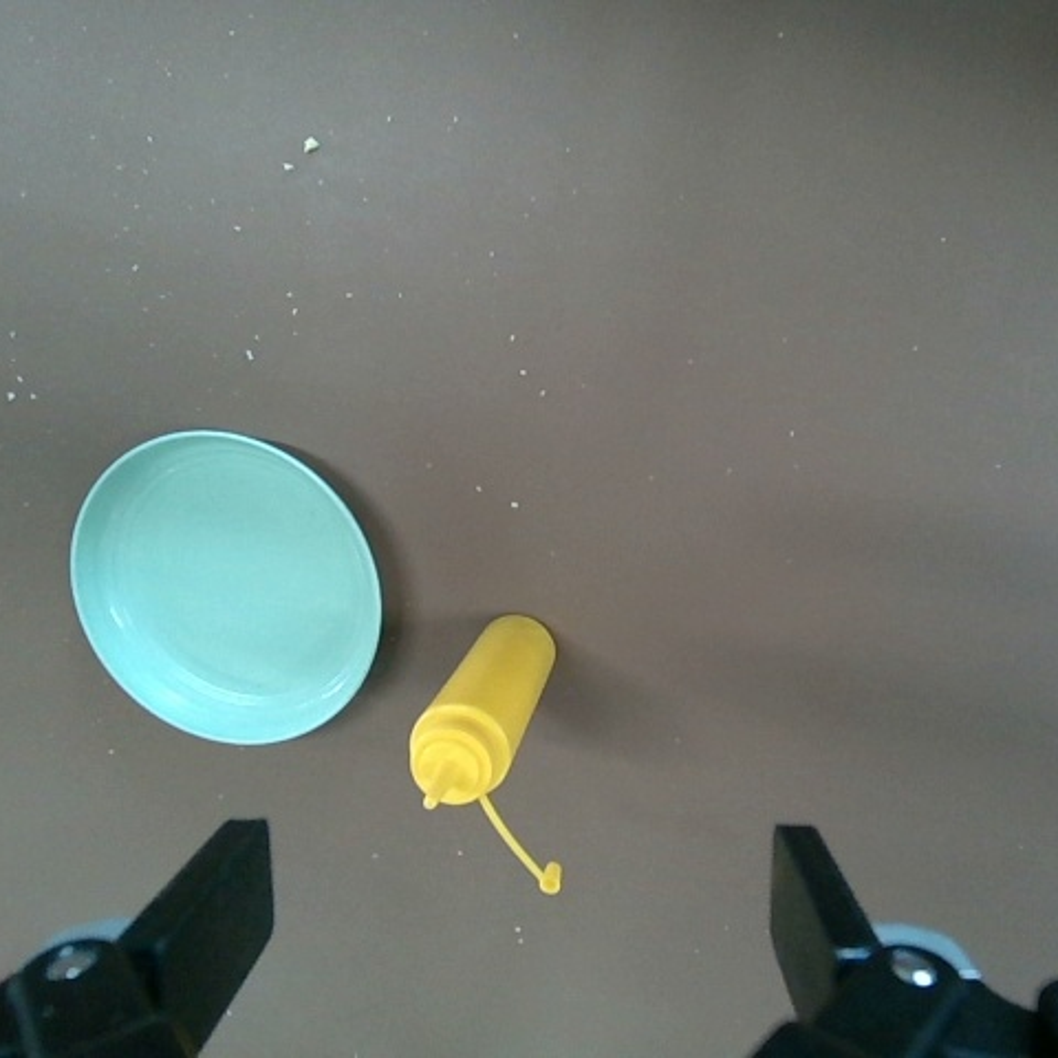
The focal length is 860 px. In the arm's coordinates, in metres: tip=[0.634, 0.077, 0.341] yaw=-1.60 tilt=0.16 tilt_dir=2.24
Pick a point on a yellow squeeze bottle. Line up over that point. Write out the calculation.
Yellow squeeze bottle: at (466, 737)
Where the gripper would land: (635, 507)
Gap right in the picture ≈ -0.069 m
Gap up in the picture ≈ -0.079 m
Picture right, in the arm's axes = (cos(yaw), sin(yaw)) = (cos(-1.60), sin(-1.60)) = (-0.029, -1.000)
Picture up, in the arm's axes = (-sin(yaw), cos(yaw)) = (1.000, -0.029)
Move = gap right × picture right + gap up × picture up = -0.069 × (-0.029, -1.000) + (-0.079) × (1.000, -0.029) = (-0.077, 0.071) m
Goal = tip + move = (0.634, 0.077) + (-0.077, 0.071) = (0.557, 0.148) m
Distance to move = √((-0.077)² + 0.071²) = 0.105 m
Lined up before moving (within 0.02 m)? 0.105 ≥ 0.02, so no
